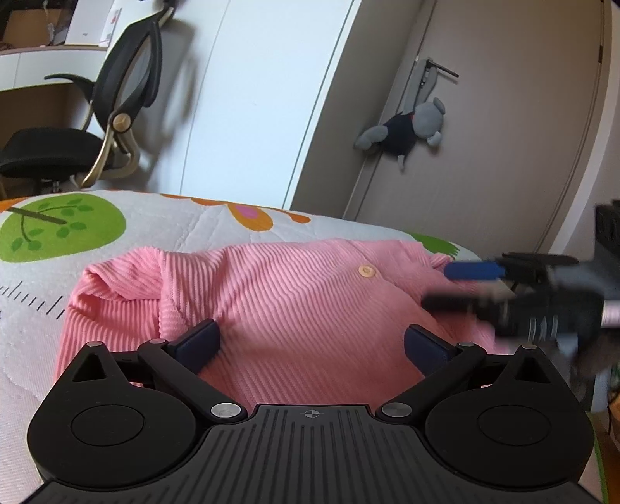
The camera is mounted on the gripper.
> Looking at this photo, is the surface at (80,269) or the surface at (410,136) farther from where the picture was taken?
the surface at (410,136)
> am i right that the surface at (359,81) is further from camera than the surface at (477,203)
no
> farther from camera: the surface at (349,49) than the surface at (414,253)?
yes
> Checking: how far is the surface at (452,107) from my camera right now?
34.8 inches
